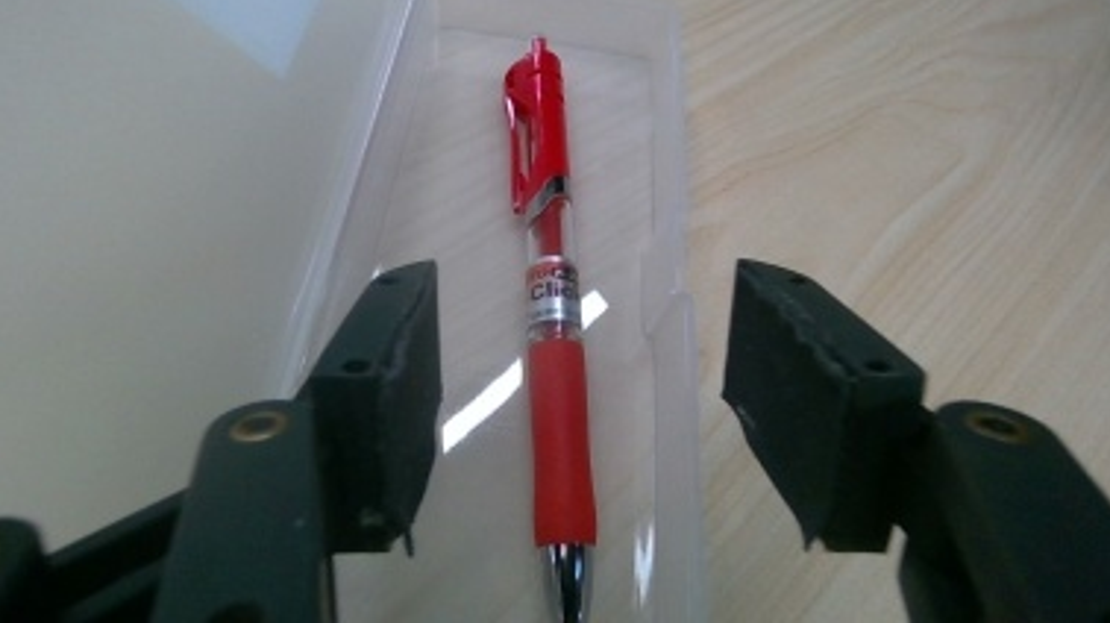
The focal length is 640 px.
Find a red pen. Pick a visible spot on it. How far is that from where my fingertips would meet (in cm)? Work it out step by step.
Where the fingertips would meet: pixel (577, 313), depth ≈ 11.4 cm
Red pen: pixel (532, 77), depth ≈ 17.0 cm
Ahead = object depth - fingertip depth = 17.0 - 11.4 = 5.6 cm
Right of the fingertips ≈ -0.7 cm
Down from the fingertips ≈ -5.9 cm
Straight-line distance = √(ahead² + right² + down²) = √(5.6² + (-0.7)² + (-5.9)²) = 8.2 cm
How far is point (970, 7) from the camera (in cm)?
23.0
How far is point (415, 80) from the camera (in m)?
0.18
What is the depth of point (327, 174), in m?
0.14
